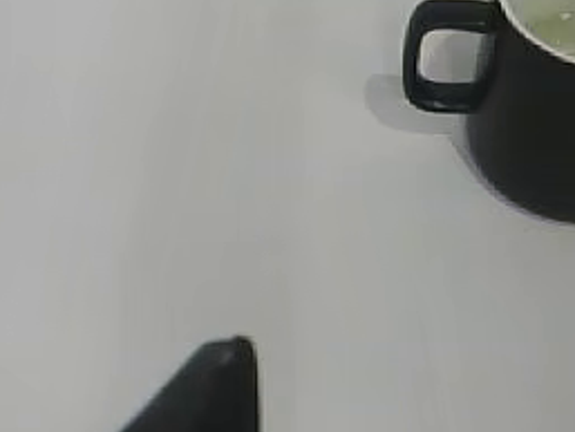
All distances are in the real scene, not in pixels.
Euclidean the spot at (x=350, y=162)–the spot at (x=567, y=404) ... 13 cm
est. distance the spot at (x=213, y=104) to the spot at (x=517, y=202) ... 14 cm
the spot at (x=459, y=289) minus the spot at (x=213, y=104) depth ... -6 cm
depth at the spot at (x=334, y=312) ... 41 cm
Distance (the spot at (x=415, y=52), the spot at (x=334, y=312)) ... 10 cm
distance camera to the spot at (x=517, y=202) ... 43 cm
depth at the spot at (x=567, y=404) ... 38 cm
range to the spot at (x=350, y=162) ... 45 cm
